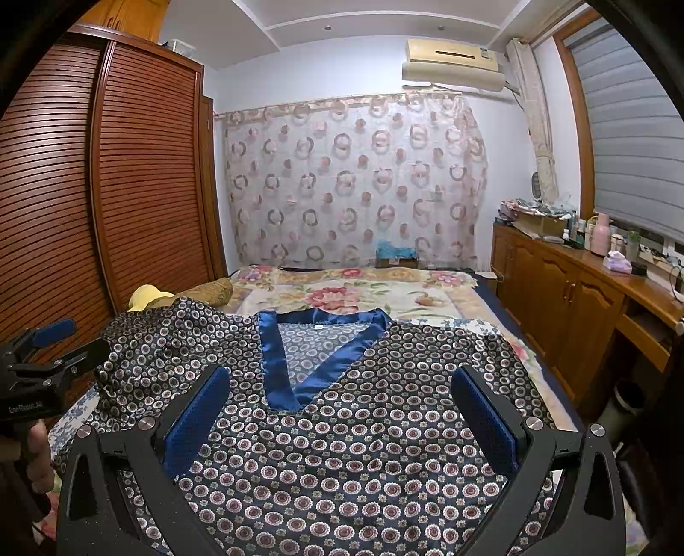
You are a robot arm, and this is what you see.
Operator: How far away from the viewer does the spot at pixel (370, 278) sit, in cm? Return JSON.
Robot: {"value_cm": 146.4}
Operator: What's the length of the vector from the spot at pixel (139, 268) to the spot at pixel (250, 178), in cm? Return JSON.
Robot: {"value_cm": 151.6}
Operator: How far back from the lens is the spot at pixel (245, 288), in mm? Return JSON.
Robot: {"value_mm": 1341}
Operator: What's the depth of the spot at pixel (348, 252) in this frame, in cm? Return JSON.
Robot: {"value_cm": 220.6}
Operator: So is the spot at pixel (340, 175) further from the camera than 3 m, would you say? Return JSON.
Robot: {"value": false}
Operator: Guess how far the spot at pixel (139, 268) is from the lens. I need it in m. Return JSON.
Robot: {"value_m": 0.855}
